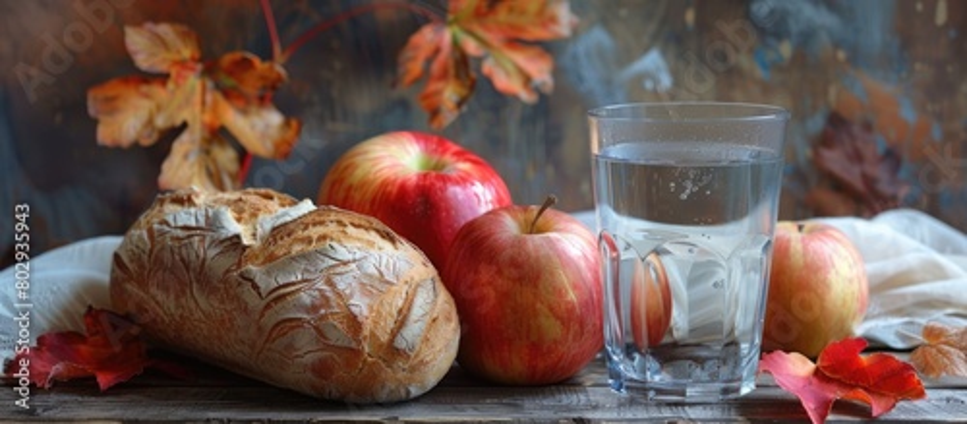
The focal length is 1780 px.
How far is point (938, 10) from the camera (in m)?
0.937
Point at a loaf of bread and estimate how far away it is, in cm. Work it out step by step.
Position in the image: (289, 295)
Edge pixels: (118, 248), (455, 341)
Size in the image = √((455 − 118)² + (341 − 248)²) = 350 px
Actual size ≈ 13.8 cm
Distance = focal length × actual size ÷ size in the image = 1780 × 13.8 ÷ 350 = 70.2 cm
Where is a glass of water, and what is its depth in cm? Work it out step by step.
Position in the image: (685, 242)
Edge pixels: (681, 397), (689, 103)
Size in the image = √((689 − 681)² + (397 − 103)²) = 294 px
Actual size ≈ 11.9 cm
Distance = focal length × actual size ÷ size in the image = 1780 × 11.9 ÷ 294 = 72.0 cm
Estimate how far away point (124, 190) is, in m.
0.920
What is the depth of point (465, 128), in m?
0.935
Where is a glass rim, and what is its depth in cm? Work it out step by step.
Position in the image: (691, 111)
Edge pixels: (588, 111), (788, 113)
Size in the image = √((788 − 588)² + (113 − 111)²) = 200 px
Actual size ≈ 8.3 cm
Distance = focal length × actual size ÷ size in the image = 1780 × 8.3 ÷ 200 = 73.9 cm
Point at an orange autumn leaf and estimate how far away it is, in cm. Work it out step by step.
Position in the image: (194, 107)
Edge pixels: (91, 88), (296, 138)
Size in the image = √((296 − 91)² + (138 − 88)²) = 211 px
Actual size ≈ 10.6 cm
Distance = focal length × actual size ÷ size in the image = 1780 × 10.6 ÷ 211 = 89.4 cm
